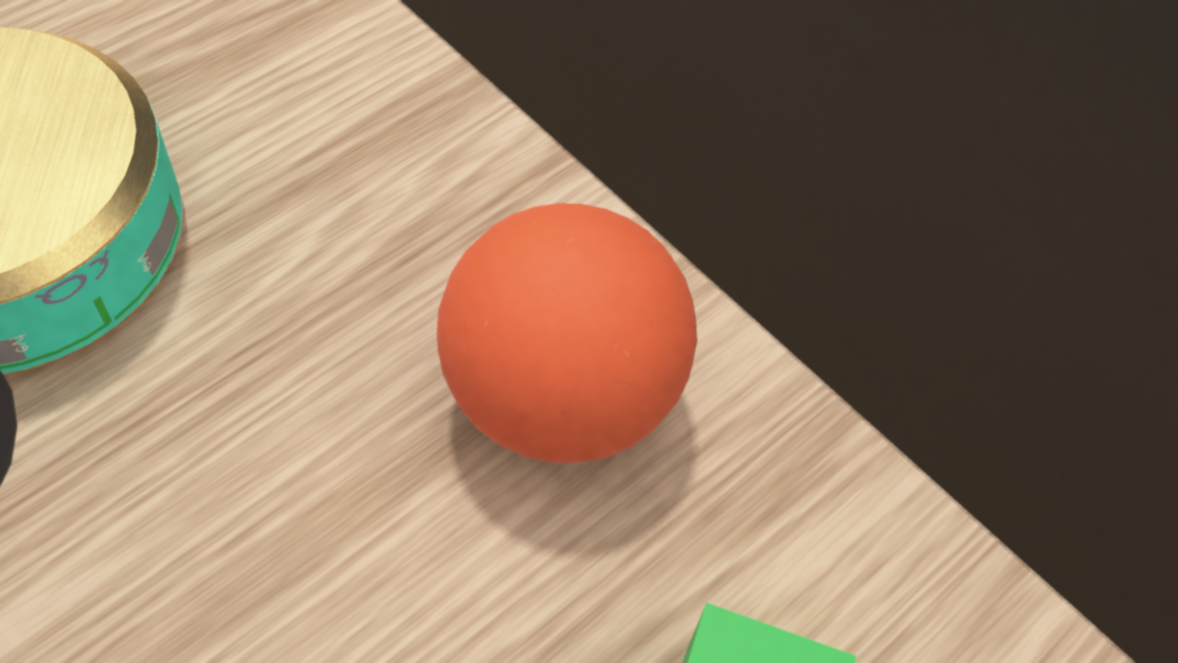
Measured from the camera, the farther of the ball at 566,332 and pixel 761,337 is pixel 761,337.
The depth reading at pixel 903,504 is 11.0 inches.
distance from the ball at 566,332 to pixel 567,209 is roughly 1.2 inches
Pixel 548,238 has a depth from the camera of 9.6 inches.
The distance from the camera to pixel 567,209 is 9.9 inches.
